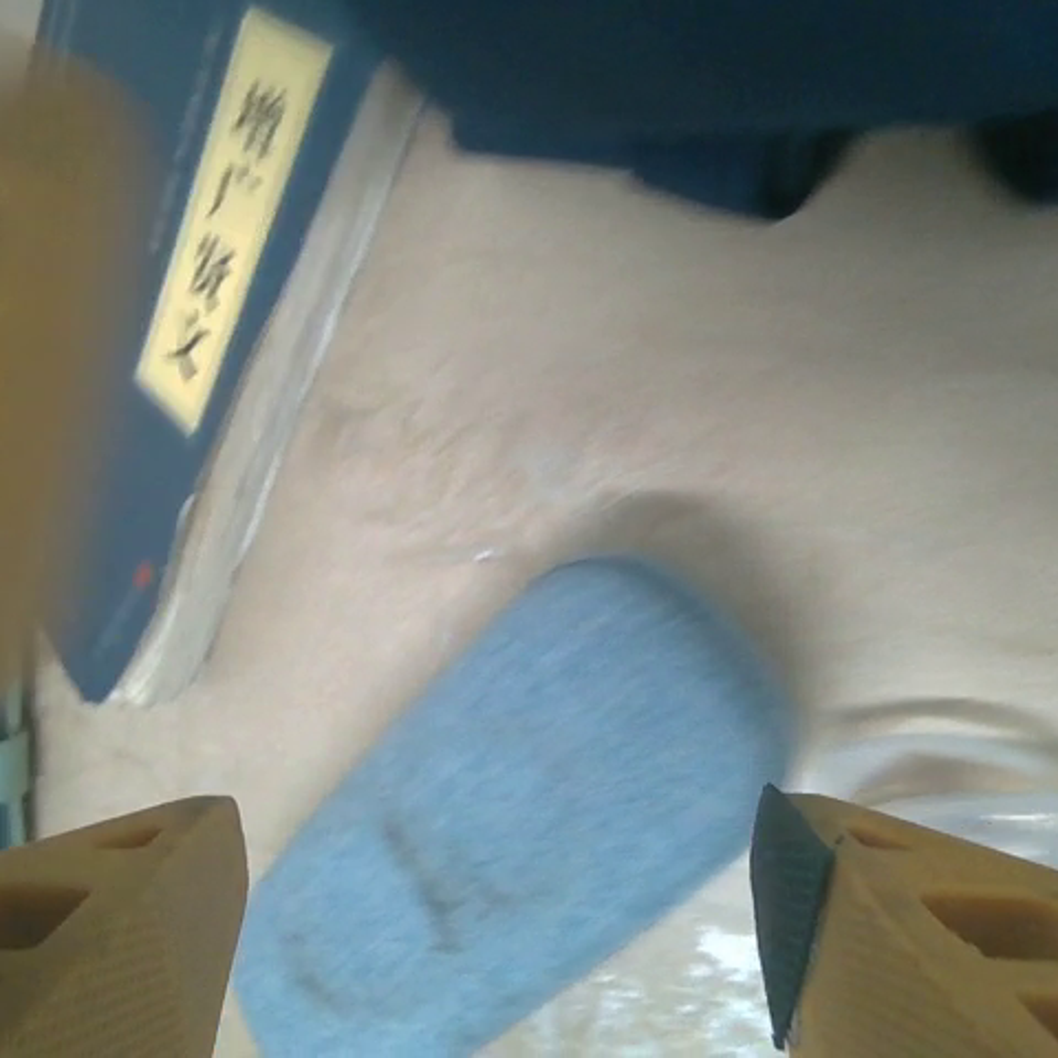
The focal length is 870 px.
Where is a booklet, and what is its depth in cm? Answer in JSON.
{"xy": [217, 287], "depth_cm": 20.7}
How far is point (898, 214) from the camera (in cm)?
14.2
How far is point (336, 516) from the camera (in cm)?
21.4
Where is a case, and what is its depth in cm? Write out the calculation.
Position in the image: (503, 860)
Edges: (388, 730), (611, 953)
Size in the image = √((611 - 388)² + (953 - 730)²) = 315 px
True size ≈ 5.9 cm
Depth = focal length × true size / size in the image = 870 × 5.9 / 315 = 16.3 cm
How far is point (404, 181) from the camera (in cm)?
19.2
